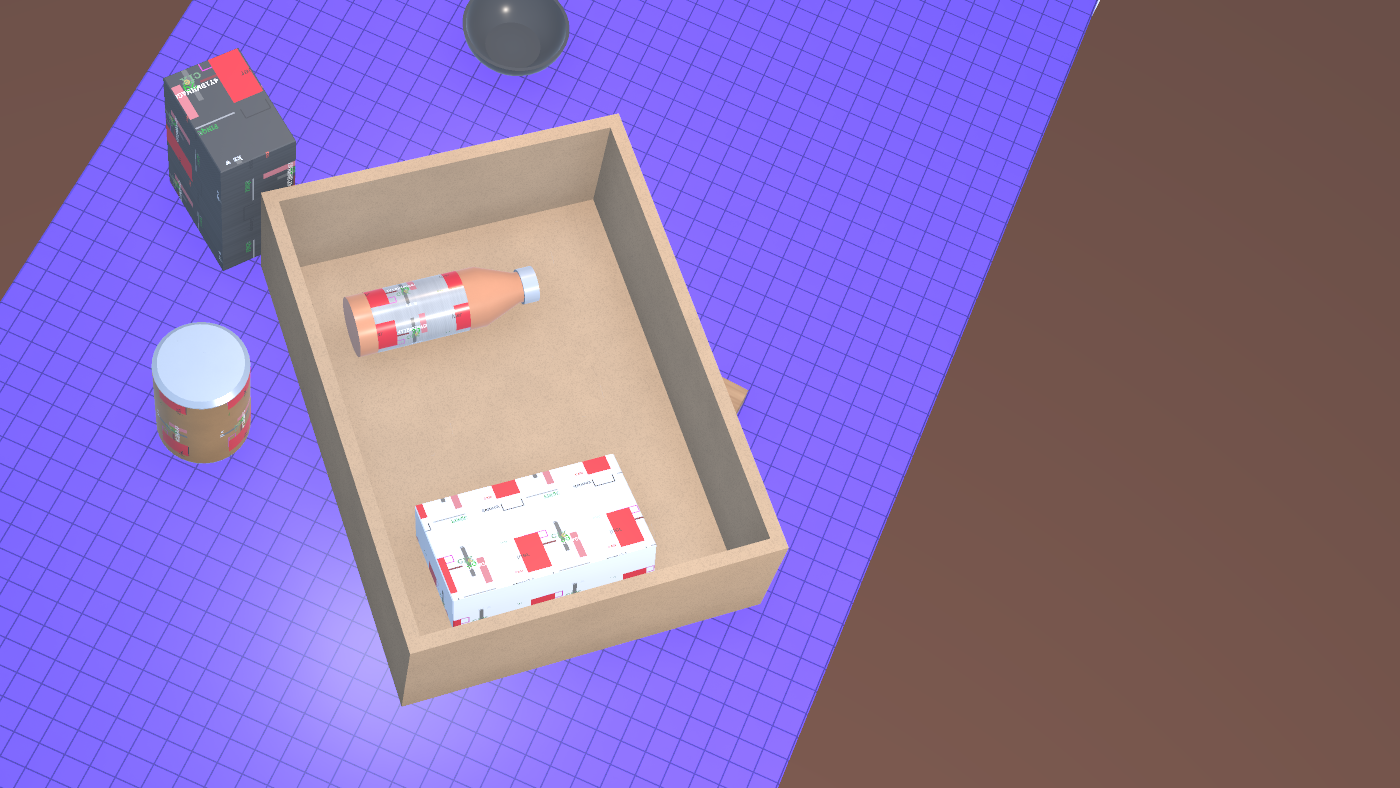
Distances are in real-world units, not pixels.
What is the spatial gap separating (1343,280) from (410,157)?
65.51 inches

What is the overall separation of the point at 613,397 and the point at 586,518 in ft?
0.47

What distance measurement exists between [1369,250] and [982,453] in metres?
0.66

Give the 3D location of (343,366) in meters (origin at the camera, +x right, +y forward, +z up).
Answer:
(-0.291, 2.014, 0.022)

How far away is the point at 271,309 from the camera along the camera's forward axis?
2029 mm

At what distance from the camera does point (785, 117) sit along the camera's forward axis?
2192mm

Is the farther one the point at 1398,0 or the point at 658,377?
the point at 1398,0

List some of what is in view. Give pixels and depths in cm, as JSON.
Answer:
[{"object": "box", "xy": [534, 539], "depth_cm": 191.6}, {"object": "bowl", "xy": [516, 34], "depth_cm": 218.0}]

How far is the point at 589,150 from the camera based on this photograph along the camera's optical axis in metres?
2.04

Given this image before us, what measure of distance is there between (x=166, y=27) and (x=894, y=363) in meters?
1.48

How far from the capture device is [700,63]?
220.2cm

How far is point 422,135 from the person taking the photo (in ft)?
6.97

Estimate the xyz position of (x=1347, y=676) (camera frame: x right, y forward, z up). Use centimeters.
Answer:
(81.0, 308.3, -35.3)

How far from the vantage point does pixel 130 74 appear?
3.18 metres

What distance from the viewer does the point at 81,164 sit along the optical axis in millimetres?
3112

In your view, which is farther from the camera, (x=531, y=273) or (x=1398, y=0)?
(x=1398, y=0)

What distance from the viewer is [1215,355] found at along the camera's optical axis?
10.686 feet

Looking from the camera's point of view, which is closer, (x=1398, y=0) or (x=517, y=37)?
(x=517, y=37)
